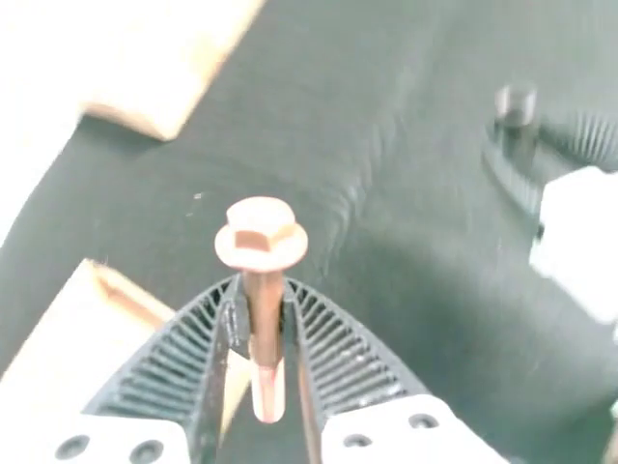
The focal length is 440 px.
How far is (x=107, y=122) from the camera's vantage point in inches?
18.61

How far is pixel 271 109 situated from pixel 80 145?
0.691ft

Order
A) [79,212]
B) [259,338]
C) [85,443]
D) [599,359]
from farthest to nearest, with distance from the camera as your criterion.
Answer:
[79,212], [599,359], [259,338], [85,443]

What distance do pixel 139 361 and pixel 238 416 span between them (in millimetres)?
262

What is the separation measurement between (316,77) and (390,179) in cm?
13.6

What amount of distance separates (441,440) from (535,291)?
27.9cm

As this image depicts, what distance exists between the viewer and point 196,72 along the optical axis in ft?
1.477

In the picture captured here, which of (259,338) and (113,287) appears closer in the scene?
(259,338)

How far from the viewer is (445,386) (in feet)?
0.992

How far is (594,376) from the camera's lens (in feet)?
0.936

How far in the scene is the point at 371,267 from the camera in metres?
0.345

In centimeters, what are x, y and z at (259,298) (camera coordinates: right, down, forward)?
(-1.0, 1.9, 11.7)

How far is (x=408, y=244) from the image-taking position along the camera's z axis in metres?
0.345

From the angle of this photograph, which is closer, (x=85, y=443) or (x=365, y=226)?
(x=85, y=443)

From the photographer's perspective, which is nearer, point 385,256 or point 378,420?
point 378,420

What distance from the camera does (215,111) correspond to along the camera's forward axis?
0.444 meters

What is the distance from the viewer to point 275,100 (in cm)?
43.3

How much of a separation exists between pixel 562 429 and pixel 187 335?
282 millimetres

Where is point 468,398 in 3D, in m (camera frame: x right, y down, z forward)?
(0.114, 0.116, 0.296)

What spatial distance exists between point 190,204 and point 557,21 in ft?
1.218

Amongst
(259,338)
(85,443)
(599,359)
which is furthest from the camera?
(599,359)

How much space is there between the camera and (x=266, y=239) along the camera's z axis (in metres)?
0.105

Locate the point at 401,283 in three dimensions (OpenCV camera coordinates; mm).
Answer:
(78, 44, 334)
